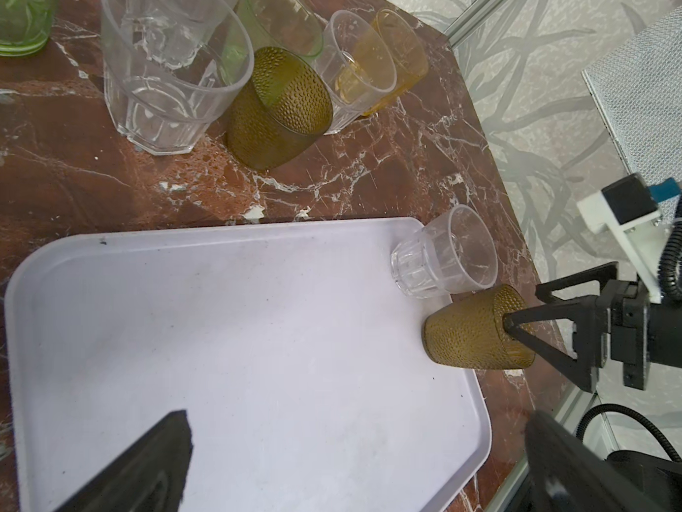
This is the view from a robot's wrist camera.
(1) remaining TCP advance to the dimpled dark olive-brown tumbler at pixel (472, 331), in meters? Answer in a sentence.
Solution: The approach-axis offset between the TCP and the dimpled dark olive-brown tumbler at pixel (472, 331) is 0.187 m.
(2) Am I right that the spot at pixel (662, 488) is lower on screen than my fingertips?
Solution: Yes.
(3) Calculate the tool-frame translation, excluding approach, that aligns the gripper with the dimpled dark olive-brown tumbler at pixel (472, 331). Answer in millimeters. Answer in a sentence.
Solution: In the gripper's own frame, pointing the fingers straight at the dimpled dark olive-brown tumbler at pixel (472, 331) calls for a shift of 111 mm right and 127 mm down.
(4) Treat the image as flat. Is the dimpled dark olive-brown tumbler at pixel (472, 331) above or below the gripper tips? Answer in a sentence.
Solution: In the image, the dimpled dark olive-brown tumbler at pixel (472, 331) is above the gripper tips.
